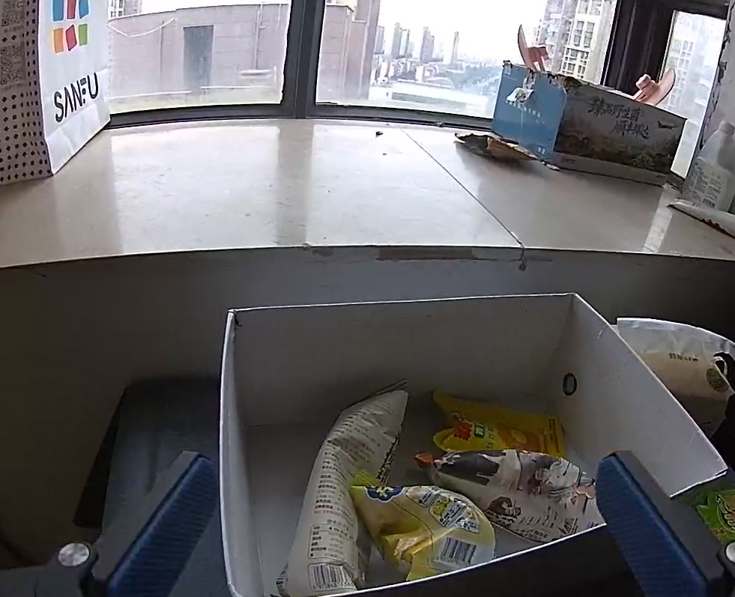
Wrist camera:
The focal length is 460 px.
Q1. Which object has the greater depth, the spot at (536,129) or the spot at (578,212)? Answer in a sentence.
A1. I'd go with the spot at (536,129).

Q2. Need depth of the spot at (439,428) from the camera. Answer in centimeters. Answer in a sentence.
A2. It's about 37.0 centimetres away.

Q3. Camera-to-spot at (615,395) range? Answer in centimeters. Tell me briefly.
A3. Approximately 32.1 centimetres.

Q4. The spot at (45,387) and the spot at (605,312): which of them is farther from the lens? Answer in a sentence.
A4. The spot at (605,312) is farther.

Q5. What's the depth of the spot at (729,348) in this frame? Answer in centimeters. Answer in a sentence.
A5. Its depth is about 31.1 centimetres.

